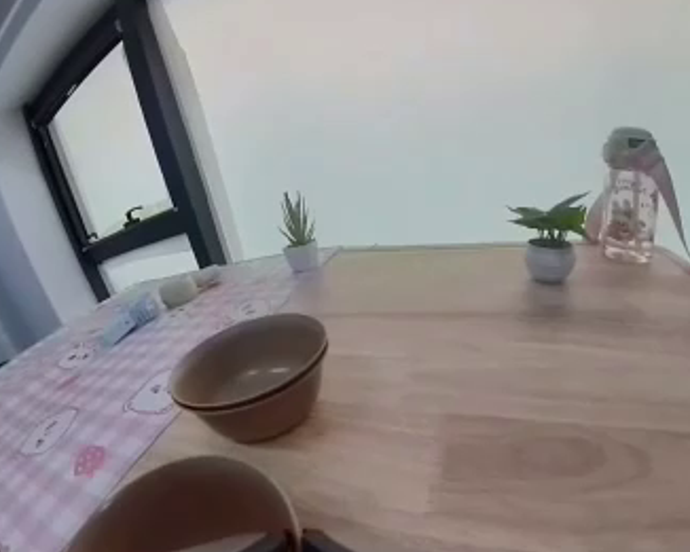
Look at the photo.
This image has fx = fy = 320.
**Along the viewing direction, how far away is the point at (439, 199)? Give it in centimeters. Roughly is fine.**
The camera is 93 centimeters from the point at (439, 199).

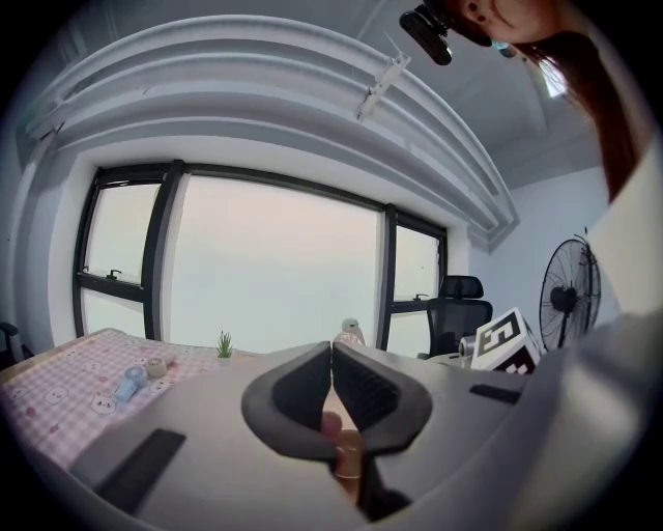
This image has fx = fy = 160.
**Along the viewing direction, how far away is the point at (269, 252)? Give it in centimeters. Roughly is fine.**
The camera is 100 centimeters from the point at (269, 252).

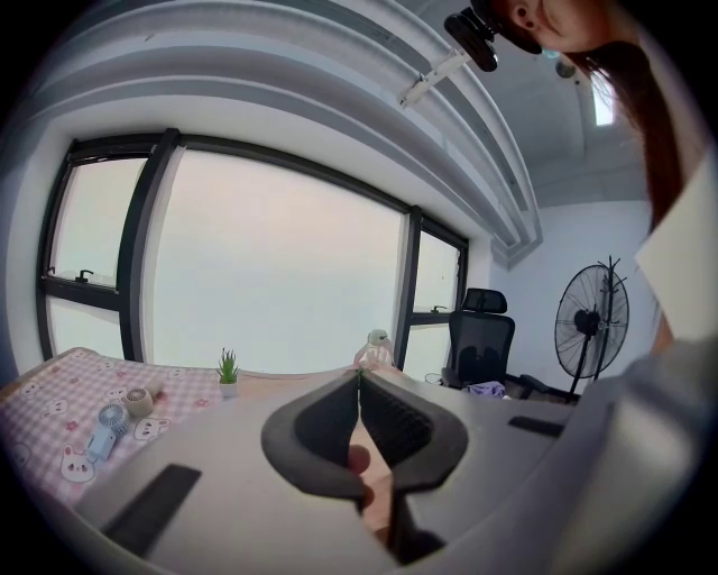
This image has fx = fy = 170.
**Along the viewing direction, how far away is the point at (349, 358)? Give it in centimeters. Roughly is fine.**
The camera is 111 centimeters from the point at (349, 358).

